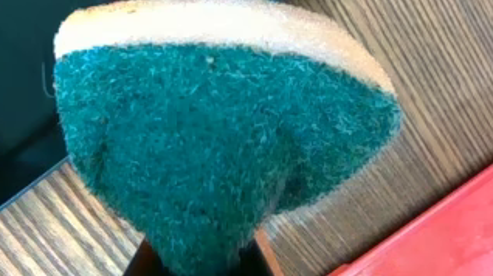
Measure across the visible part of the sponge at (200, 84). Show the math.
Physical size ≈ 4.1 cm
Endpoints: (133, 1), (297, 205)
Size in the image = √((297 − 133)² + (205 − 1)²) = 262 px
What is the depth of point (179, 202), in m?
0.073
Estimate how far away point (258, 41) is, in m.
0.069
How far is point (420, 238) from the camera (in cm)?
22.7
